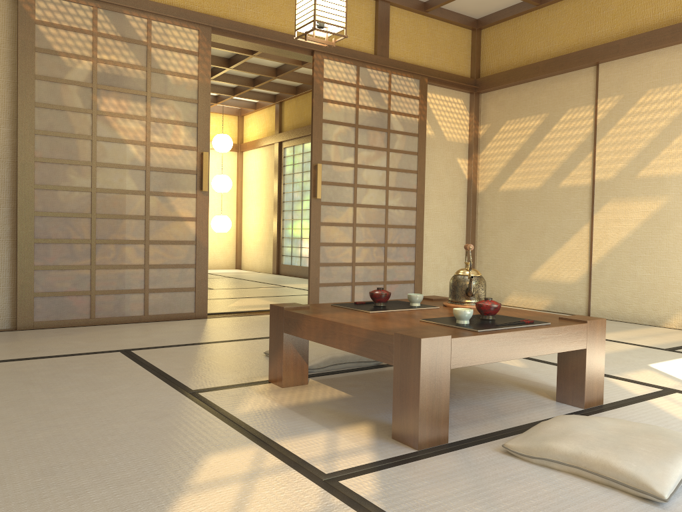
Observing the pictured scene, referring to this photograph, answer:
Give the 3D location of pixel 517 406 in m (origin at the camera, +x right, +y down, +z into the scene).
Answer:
(0.70, 0.60, 2.34)

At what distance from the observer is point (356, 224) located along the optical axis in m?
5.43

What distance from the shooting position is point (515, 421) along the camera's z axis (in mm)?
2145

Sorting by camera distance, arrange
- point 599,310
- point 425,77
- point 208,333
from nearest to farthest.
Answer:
1. point 208,333
2. point 599,310
3. point 425,77

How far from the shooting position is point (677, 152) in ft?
15.2

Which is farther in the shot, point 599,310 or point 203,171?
point 599,310

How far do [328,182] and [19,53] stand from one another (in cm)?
251

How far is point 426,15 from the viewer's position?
591 cm

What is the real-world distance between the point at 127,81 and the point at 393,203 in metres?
2.60

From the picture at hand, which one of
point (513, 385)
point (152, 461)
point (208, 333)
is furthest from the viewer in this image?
point (208, 333)

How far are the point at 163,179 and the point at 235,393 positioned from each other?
2438mm

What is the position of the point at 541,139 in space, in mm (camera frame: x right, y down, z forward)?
(1937, -1125, 5718)

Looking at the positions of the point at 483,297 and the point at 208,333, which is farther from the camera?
the point at 208,333

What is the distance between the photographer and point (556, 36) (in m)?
5.54

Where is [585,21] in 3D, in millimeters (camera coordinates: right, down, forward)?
(2189, -2105, 5296)

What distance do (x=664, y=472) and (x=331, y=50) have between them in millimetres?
4501

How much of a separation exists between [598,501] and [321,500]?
2.31 feet

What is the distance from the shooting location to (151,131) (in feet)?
14.3

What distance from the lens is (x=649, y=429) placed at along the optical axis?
1.84 m

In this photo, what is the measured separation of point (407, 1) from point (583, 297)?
3245mm

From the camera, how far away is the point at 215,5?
185 inches

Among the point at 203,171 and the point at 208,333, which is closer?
the point at 208,333

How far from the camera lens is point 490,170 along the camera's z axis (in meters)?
6.24
